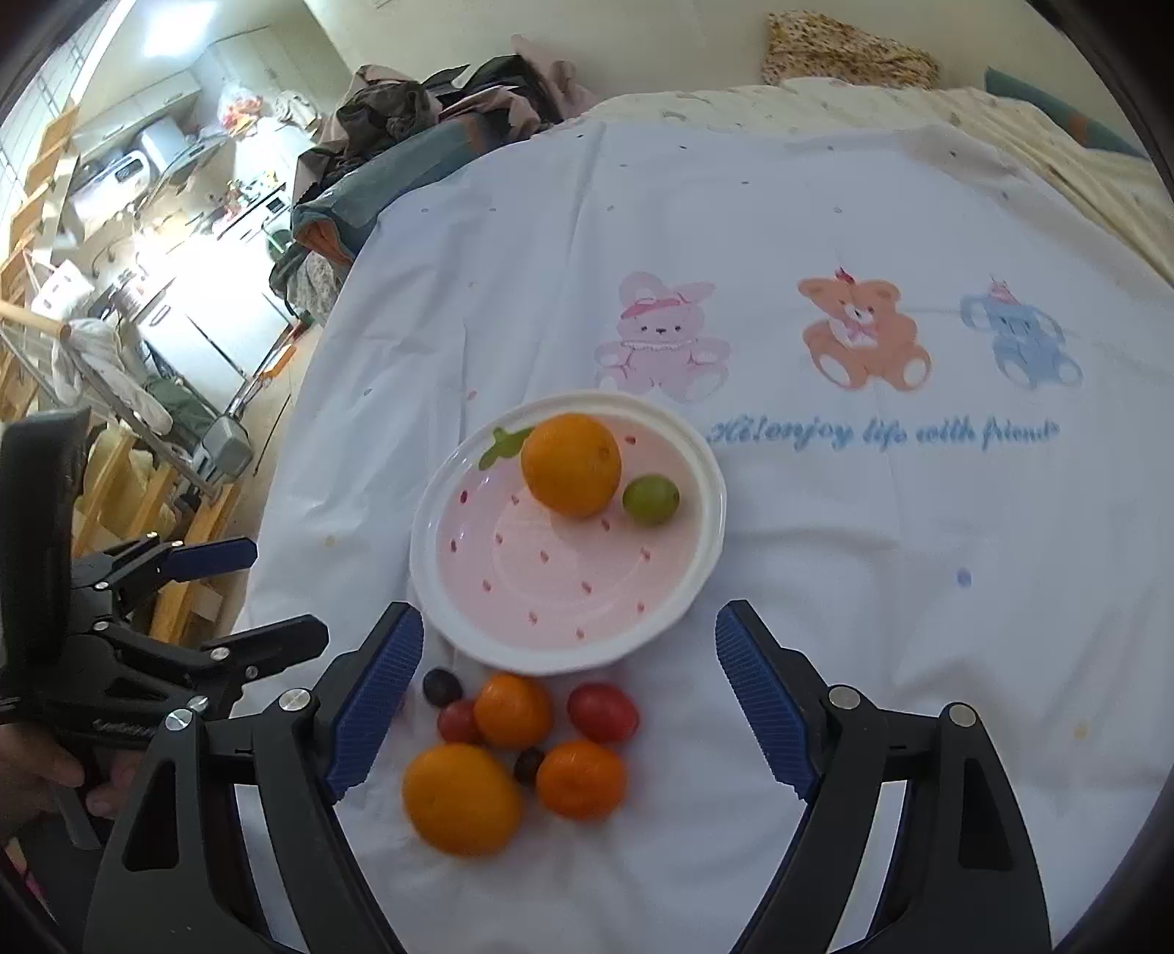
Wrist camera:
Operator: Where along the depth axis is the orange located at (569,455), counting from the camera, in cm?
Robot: 26.1 cm
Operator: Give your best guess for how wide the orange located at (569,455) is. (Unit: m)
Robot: 0.062 m
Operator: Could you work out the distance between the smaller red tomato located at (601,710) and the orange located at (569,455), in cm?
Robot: 14.1 cm
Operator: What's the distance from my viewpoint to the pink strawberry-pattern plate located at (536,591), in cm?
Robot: 27.1 cm
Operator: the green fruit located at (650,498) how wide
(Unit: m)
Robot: 0.031 m
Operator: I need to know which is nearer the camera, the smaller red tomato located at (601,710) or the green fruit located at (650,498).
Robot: the smaller red tomato
